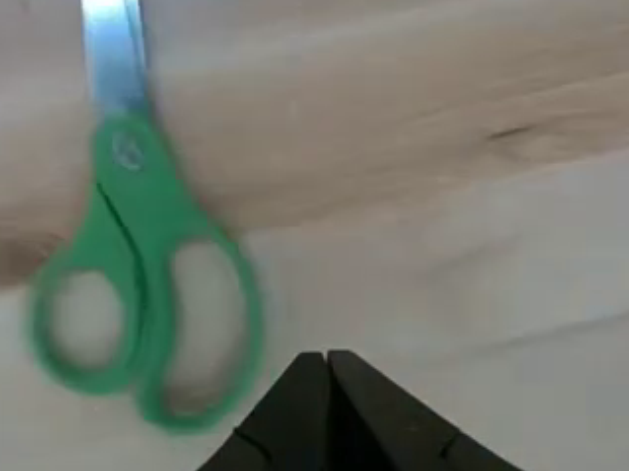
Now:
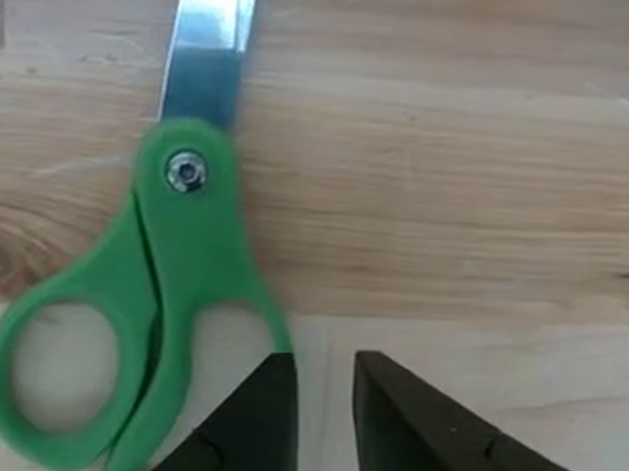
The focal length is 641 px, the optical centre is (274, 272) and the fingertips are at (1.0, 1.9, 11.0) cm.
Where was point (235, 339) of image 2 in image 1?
[202, 267]
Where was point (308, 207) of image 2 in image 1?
[227, 152]
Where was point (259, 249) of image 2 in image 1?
[201, 196]
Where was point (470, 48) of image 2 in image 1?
out of view
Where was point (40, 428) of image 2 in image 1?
[82, 369]
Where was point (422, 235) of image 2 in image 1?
[322, 148]
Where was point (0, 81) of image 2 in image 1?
out of view
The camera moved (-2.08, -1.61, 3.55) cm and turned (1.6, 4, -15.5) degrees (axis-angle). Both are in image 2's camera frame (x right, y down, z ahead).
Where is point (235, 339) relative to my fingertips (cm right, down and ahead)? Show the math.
Match in image 1: (202, 267)
Lens distortion: small
With the camera's turn undone = (202, 267) rotated by (-1.6, -4, 15.5) degrees = (158, 259)
Shift in y = 259 − 339 = -80 px
Pixels from centre = 259 − 272 = -13 px
Depth = (focal length × move down − pixels from centre × move ahead) / shift = (641 × (-1.61) − (-13) × 3.55) / (-80) = (-1032.01 − (-46.15)) / (-80) = -985.86 / (-80) = 12.3 cm
Right of the camera = (x − centre x) × depth / focal length = (235 − 274) × 12.3 / 641 = -0.7 cm
Down from the camera = (y − centre y) × depth / focal length = (339 − 272) × 12.3 / 641 = 1.3 cm
Offset = (right, down, depth) − fingertips = (-0.7, 1.3, 12.3) − (1.0, 1.9, 11.0) = (-1.7, -0.6, 1.3) cm
Between the fingers? maybe
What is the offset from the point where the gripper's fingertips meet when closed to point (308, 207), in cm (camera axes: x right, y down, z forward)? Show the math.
Match in image 1: (227, 152)
Lens distortion: small
With the camera's turn undone = (227, 152) rotated by (-1.6, -4, 15.5) degrees = (214, 155)
Shift in x = 214 − 308 = -94 px
Pixels from centre = 214 − 274 = -60 px
Depth = (focal length × move right − pixels from centre × move ahead) / shift = (641 × (-2.08) − (-60) × 3.55) / (-94) = (-1333.28 − (-213)) / (-94) = -1120.28 / (-94) = 11.9 cm
Right of the camera = (x − centre x) × depth / focal length = (308 − 274) × 11.9 / 641 = 0.6 cm
Down from the camera = (y − centre y) × depth / focal length = (207 − 272) × 11.9 / 641 = -1.2 cm
Offset = (right, down, depth) − fingertips = (0.6, -1.2, 11.9) − (1.0, 1.9, 11.0) = (-0.4, -3.1, 0.9) cm
Between the fingers? no
